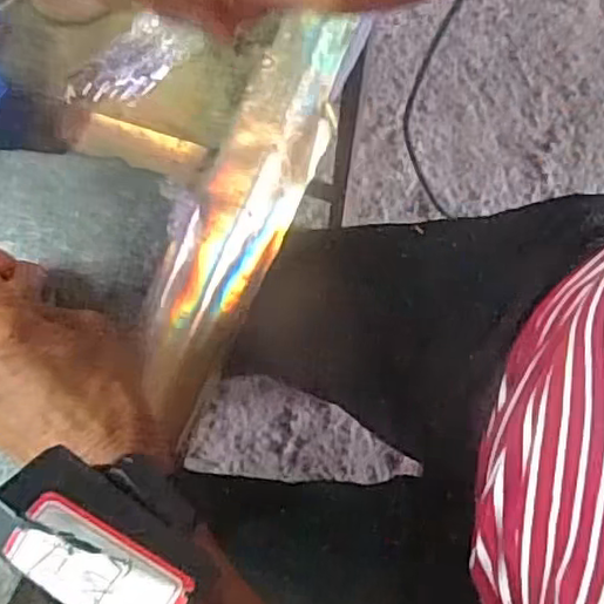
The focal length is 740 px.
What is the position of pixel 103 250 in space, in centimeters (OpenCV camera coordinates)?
(-10.2, -2.8, 38.3)

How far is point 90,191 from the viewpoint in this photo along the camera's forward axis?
0.394m

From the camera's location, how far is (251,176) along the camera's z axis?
476 millimetres

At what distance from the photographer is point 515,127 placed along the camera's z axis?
113.9 centimetres

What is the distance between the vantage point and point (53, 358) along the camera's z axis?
27.3 centimetres

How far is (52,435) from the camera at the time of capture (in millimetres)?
273

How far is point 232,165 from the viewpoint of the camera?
18.71 inches

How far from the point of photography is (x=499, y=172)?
3.645 ft

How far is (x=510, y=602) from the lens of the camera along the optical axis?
317mm

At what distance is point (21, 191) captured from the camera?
0.394 meters

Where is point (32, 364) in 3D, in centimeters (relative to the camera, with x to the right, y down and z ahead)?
(-9.7, 2.2, 26.9)
